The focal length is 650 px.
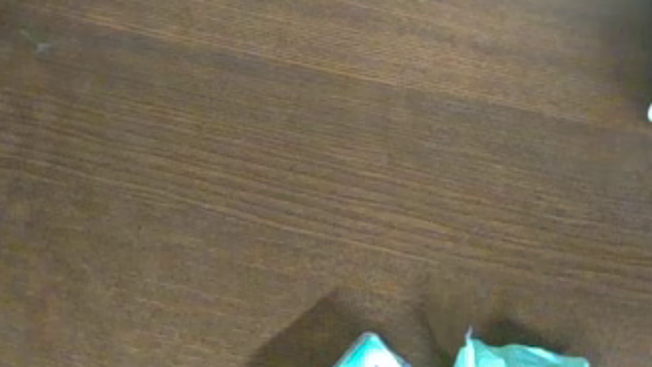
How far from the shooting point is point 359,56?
413 millimetres

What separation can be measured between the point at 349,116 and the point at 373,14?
0.243 feet

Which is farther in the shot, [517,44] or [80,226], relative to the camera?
[517,44]

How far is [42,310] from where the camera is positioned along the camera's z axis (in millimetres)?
351

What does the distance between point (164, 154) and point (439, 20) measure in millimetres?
196

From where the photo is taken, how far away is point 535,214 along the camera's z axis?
1.272 feet

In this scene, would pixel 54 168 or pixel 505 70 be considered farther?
pixel 505 70

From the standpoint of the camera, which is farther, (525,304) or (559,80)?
(559,80)

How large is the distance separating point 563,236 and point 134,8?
30.0 cm

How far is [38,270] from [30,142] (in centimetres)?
7.8

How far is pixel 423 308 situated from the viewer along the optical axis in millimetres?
366

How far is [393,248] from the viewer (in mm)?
376

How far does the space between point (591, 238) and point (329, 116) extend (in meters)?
0.171

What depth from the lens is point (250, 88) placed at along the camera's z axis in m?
0.401

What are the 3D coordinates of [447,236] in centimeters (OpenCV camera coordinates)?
(7.0, 3.1, 38.0)

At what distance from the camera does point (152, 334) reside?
351 mm

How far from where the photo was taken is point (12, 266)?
1.171 ft

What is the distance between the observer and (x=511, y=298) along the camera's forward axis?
37.1cm

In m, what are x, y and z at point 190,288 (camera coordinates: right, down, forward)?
(-0.076, 0.059, 0.360)

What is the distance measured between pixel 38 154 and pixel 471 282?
264mm

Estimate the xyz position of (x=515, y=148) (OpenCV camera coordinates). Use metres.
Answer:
(0.115, -0.021, 0.400)
